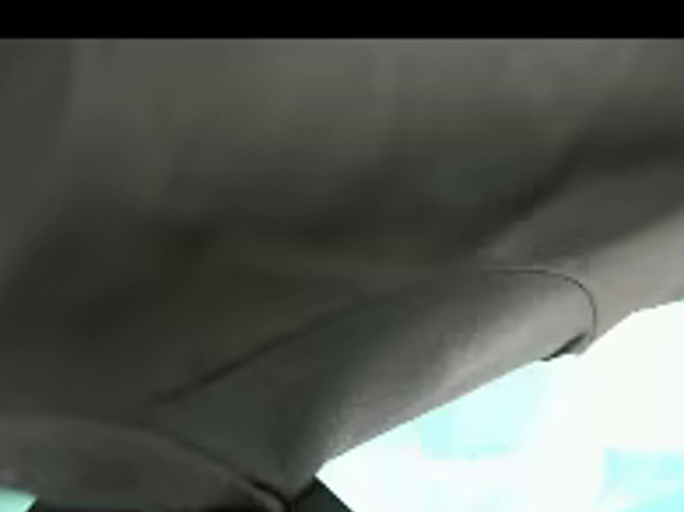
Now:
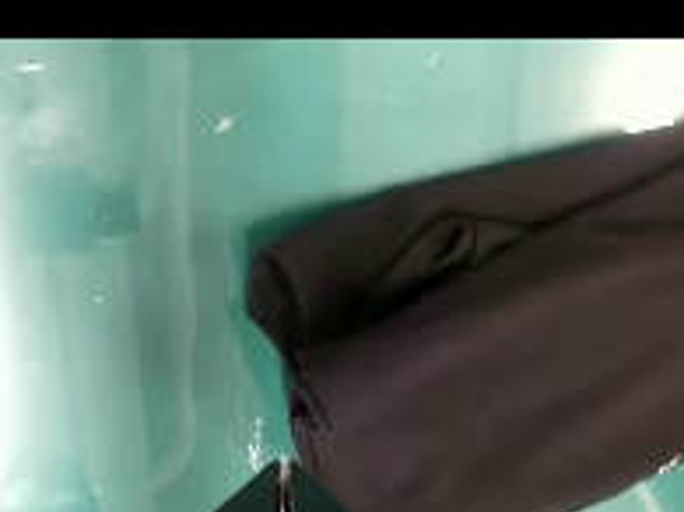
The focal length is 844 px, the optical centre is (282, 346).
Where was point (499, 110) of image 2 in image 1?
out of view
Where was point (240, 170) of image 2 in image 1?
out of view
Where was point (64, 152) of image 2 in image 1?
out of view
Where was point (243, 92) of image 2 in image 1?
out of view
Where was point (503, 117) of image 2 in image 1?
out of view
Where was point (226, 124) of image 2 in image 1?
out of view
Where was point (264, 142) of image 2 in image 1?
out of view
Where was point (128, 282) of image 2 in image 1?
out of view
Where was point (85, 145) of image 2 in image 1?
out of view
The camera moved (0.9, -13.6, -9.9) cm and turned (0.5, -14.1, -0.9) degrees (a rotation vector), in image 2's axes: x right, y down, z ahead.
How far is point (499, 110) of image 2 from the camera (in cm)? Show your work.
Same point in image 1: out of view, so can't triangulate
Depth by eye: about 38.5 cm
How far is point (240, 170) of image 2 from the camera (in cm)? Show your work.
Same point in image 1: out of view, so can't triangulate
Depth by eye: about 36.2 cm
